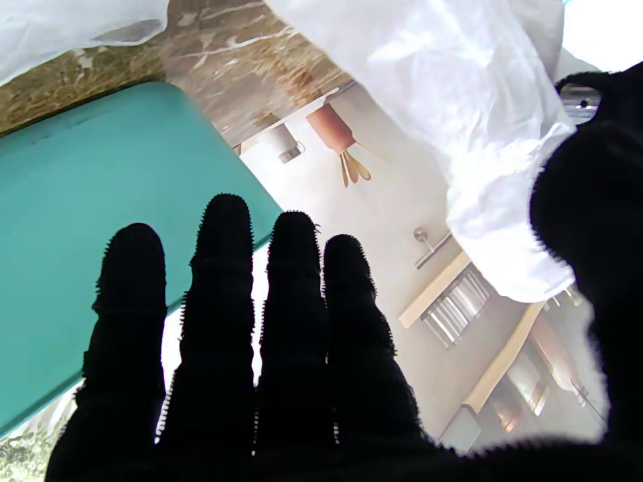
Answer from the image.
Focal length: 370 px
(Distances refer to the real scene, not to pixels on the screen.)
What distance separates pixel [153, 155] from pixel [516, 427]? 84.2cm
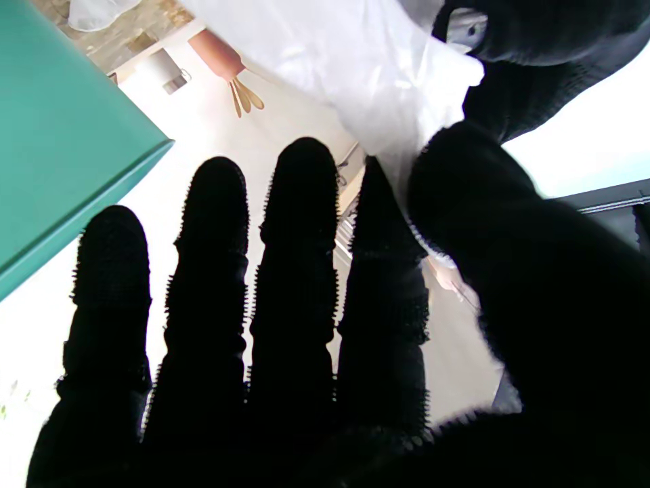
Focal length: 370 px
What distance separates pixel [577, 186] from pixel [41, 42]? 343.8cm
